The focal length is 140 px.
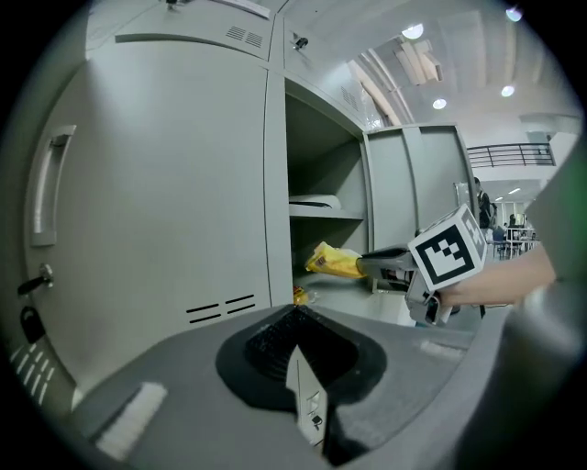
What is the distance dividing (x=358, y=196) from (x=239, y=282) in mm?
383

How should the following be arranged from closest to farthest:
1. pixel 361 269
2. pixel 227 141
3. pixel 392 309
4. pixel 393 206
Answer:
pixel 227 141 → pixel 361 269 → pixel 393 206 → pixel 392 309

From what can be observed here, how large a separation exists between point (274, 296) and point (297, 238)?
0.500 metres

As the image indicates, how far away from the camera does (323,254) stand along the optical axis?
235mm

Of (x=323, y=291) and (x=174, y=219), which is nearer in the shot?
(x=174, y=219)

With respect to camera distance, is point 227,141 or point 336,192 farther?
point 336,192

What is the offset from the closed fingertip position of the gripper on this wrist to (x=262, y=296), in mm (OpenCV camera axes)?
(-43, 12, 30)

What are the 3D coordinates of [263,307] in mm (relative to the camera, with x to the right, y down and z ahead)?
(-34, 79, 140)

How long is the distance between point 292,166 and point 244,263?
0.544 m

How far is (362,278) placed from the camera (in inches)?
15.30

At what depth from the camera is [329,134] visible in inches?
12.54

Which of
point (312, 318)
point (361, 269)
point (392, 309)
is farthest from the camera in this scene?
point (392, 309)

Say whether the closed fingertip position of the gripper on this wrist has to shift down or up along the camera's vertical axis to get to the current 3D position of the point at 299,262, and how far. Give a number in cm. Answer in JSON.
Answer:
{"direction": "down", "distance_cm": 7.2}

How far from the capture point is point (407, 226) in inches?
10.60

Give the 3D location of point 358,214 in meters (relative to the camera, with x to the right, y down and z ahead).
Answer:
(0.172, -0.060, 0.356)

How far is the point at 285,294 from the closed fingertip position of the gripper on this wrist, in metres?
0.055

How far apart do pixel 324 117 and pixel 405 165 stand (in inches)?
8.60

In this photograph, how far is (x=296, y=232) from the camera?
2.131 ft

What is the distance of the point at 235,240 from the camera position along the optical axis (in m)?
0.123

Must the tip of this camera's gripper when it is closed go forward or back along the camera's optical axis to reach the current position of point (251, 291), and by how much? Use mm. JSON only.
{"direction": "forward", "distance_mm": 22}

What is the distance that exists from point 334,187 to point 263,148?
1.176ft

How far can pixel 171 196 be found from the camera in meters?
0.088

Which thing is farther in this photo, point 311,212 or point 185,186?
point 311,212

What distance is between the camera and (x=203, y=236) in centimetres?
10.5

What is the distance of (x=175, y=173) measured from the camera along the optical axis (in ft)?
0.288

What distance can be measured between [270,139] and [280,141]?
0.014 m

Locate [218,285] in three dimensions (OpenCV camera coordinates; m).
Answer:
(-0.069, 0.044, 0.112)
